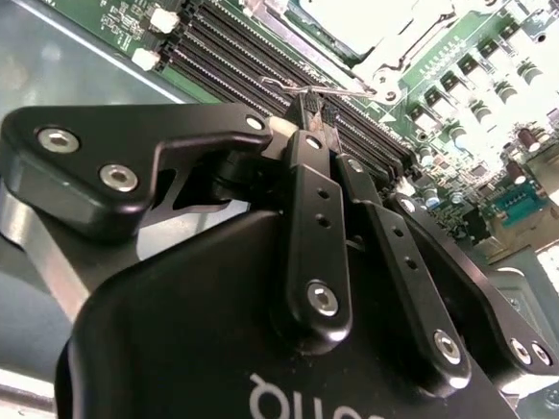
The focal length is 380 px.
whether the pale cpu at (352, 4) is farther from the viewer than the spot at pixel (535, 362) Yes
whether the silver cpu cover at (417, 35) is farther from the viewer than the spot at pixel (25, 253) Yes
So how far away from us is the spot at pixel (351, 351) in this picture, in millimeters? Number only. 74
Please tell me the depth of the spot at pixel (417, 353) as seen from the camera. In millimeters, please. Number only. 74
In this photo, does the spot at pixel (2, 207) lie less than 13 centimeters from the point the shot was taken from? Yes
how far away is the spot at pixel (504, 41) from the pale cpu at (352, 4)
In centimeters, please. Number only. 7.2
